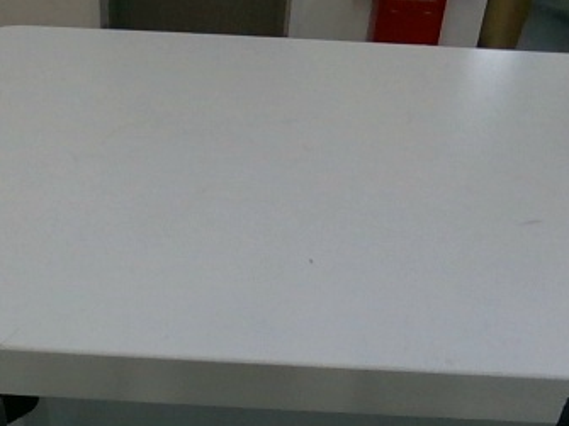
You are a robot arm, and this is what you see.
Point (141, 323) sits 0.287 metres from the camera.
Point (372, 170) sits 0.481 metres from the camera.
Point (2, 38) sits 0.786 metres from the camera.
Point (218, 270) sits 0.335 metres from the camera.
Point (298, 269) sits 0.344 metres from the camera.
